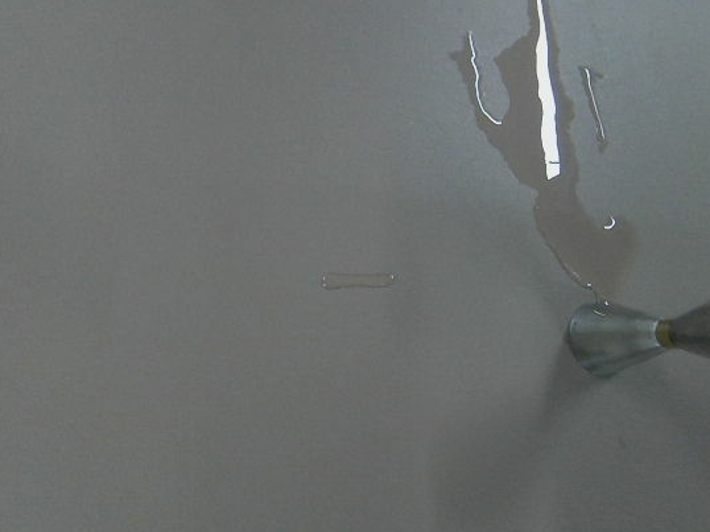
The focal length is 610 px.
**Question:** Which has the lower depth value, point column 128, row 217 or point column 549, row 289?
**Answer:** point column 128, row 217

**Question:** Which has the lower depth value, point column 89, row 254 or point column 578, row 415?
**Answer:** point column 89, row 254

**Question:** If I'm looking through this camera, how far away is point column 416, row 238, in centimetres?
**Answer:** 31.7 centimetres

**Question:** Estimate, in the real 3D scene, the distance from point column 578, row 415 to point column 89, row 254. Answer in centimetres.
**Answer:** 25.7 centimetres

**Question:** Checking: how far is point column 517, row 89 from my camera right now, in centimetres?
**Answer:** 34.8 centimetres

